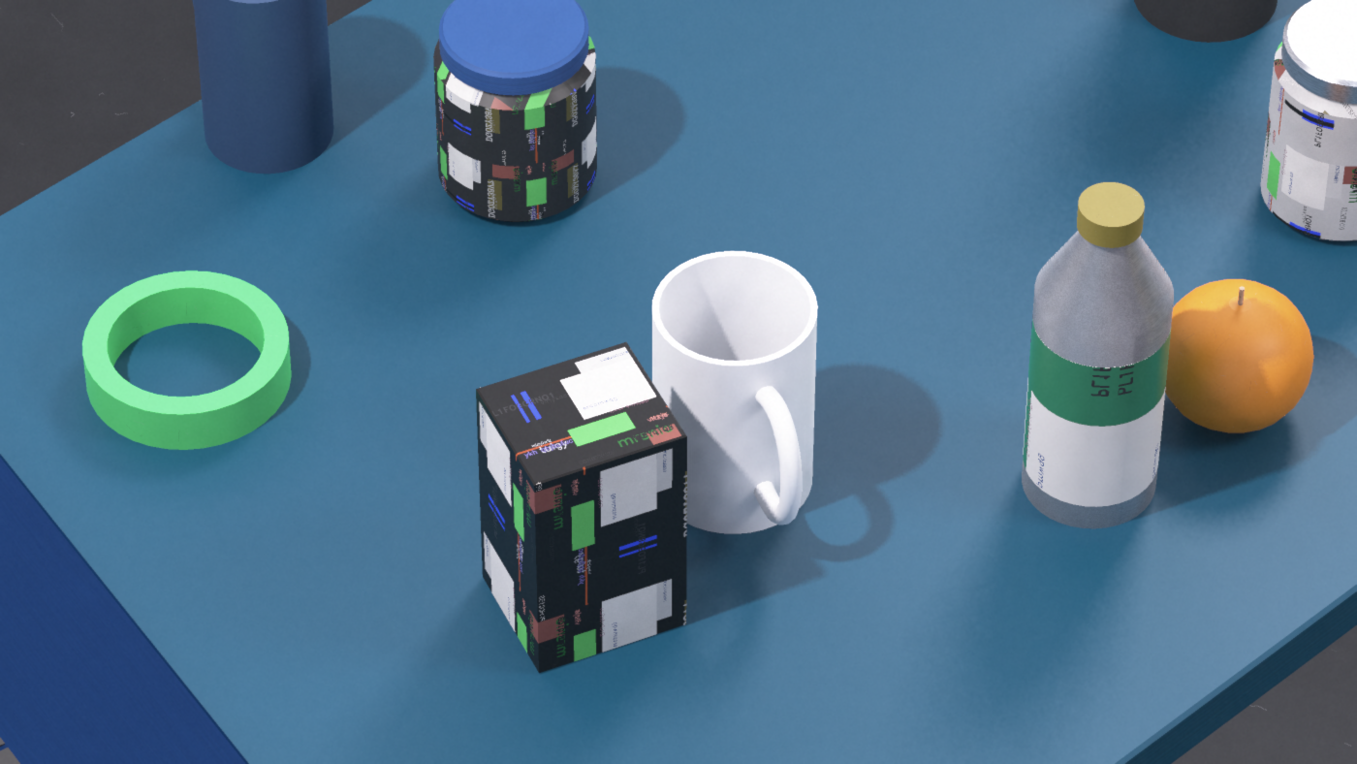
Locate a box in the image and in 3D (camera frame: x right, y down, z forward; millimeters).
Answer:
(583,506), at (-43, 56, 2315)

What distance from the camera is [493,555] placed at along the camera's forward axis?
2.392 meters

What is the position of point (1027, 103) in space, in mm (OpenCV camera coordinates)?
(180, -143, 2662)

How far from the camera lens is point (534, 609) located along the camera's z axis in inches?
92.64

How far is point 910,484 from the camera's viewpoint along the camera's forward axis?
2467mm

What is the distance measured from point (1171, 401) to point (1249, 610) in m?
0.140

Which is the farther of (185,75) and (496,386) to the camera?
(185,75)

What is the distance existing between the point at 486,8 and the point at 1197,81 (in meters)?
0.382

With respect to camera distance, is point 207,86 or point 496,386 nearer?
point 496,386

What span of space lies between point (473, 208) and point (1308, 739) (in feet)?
2.805

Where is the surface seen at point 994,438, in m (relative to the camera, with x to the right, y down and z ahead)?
(0.152, 0.027, 2.489)

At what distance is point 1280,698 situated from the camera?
324.1 cm

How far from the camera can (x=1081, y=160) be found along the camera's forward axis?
2.631 m

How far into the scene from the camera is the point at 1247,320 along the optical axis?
2.449 meters

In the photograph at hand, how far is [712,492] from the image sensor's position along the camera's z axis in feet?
7.957

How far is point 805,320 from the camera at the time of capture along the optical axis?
2.413 m

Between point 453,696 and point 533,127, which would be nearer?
point 453,696

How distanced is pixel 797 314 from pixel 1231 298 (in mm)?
210
